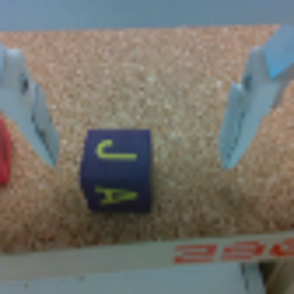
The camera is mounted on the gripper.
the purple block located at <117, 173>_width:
0.032m
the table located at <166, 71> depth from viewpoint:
0.277m
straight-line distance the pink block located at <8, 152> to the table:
0.126m
